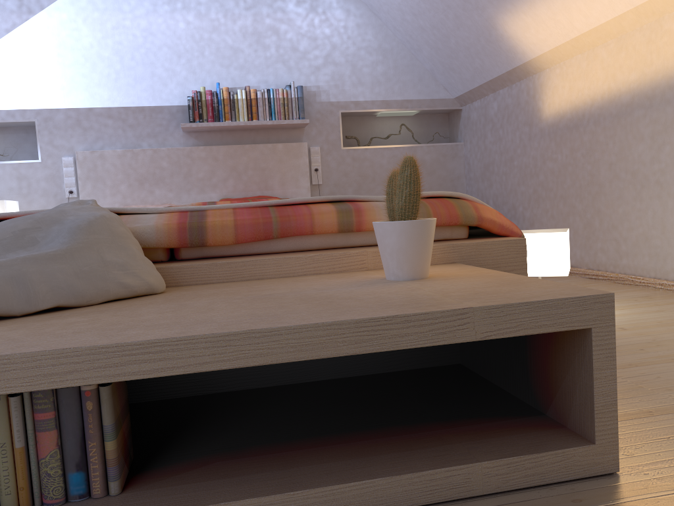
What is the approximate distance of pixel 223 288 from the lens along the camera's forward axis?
1.34 m

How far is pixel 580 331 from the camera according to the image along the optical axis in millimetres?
982

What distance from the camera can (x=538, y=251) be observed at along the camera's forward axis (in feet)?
7.36

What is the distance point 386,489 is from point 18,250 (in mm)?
884

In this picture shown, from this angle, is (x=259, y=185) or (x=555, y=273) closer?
(x=555, y=273)

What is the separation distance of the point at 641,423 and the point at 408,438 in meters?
0.51

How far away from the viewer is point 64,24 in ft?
13.5

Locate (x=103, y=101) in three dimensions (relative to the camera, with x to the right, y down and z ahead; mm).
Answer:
(-1685, -1087, 4202)

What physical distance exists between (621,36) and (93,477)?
3020 millimetres

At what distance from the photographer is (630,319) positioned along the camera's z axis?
84.7 inches

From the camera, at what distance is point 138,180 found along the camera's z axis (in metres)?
4.18

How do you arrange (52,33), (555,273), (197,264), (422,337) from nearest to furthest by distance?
(422,337)
(197,264)
(555,273)
(52,33)

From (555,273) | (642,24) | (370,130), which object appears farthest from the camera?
(370,130)

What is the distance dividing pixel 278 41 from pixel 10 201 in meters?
2.19

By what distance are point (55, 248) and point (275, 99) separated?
3245 millimetres

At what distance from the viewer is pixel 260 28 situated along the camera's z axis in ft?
14.4

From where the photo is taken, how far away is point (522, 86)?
381 centimetres

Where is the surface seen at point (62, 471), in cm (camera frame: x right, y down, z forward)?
(-41, 33, 87)

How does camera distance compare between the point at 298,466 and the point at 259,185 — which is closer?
the point at 298,466

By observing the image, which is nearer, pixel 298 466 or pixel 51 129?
pixel 298 466

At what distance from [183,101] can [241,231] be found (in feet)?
10.2

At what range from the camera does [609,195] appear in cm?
306

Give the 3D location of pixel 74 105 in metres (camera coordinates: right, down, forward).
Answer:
(-1.87, -1.05, 4.16)
